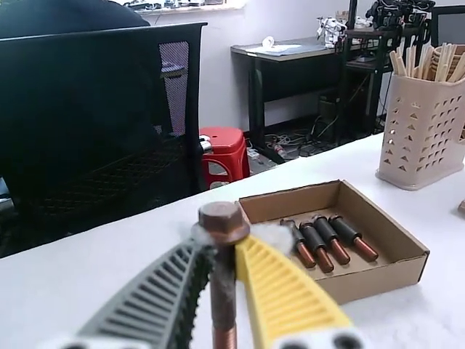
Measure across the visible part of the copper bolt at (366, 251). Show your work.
Actual size: about 3.2 cm
Endpoints: (354, 239), (375, 260)
Size in the image = sqrt((375 - 354)^2 + (260 - 239)^2) = 30 px
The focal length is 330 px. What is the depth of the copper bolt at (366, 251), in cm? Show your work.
Distance from the camera = focal length * actual size / size in the image = 330 * 3.2 / 30 = 35.2 cm
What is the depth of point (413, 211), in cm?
44.3
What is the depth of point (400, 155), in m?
0.480
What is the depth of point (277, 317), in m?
0.084
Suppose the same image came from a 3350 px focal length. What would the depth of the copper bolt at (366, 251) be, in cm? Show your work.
Distance from the camera = focal length * actual size / size in the image = 3350 * 3.2 / 30 = 357.3 cm
